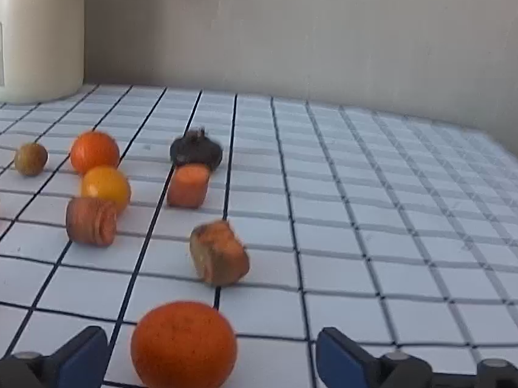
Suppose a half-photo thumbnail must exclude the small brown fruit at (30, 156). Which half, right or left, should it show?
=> Right
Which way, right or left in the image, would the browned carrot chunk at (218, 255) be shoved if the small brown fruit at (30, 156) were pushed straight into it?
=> Right
